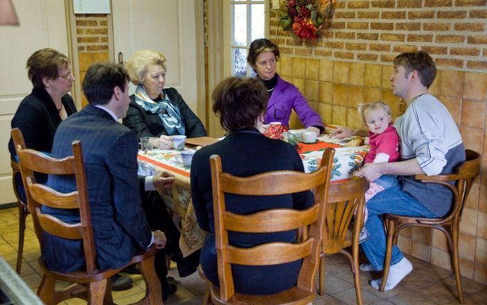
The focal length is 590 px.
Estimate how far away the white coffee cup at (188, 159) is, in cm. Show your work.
Edges: (187, 149), (187, 167)
Actual size: about 8.8 cm
Size in pixels = 167 - 149 = 18 px
Distance from the camera = focal length * actual size / size in pixels = 590 * 8.8 / 18 = 288.4 cm
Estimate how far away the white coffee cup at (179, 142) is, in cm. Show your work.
Edges: (178, 135), (178, 150)
Actual size: about 8.3 cm
Size in pixels = 150 - 135 = 15 px
Distance from the camera = focal length * actual size / size in pixels = 590 * 8.3 / 15 = 326.5 cm
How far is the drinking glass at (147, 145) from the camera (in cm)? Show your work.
Edges: (145, 137), (145, 152)
Actual size: about 8.6 cm
Size in pixels = 152 - 137 = 15 px
Distance from the camera = focal length * actual size / size in pixels = 590 * 8.6 / 15 = 338.3 cm
